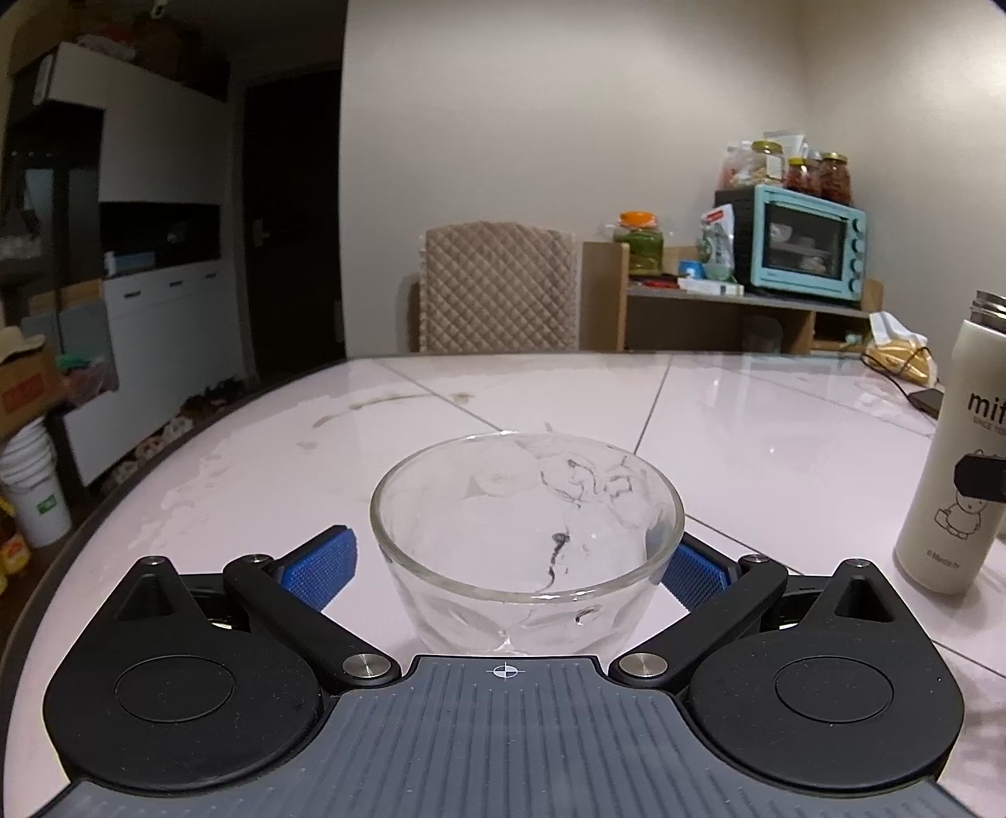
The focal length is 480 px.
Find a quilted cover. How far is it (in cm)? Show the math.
Position in the image: (497, 285)
Opposite edges: (420, 287), (575, 287)
Size in the image = 575 - 420 = 155 px
Real size ≈ 41.4 cm
Distance from the camera = focal length × real size / size in the image = 480 × 41.4 / 155 = 128.2 cm
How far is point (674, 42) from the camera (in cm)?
112.6
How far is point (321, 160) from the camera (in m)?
2.46
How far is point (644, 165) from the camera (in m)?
1.27
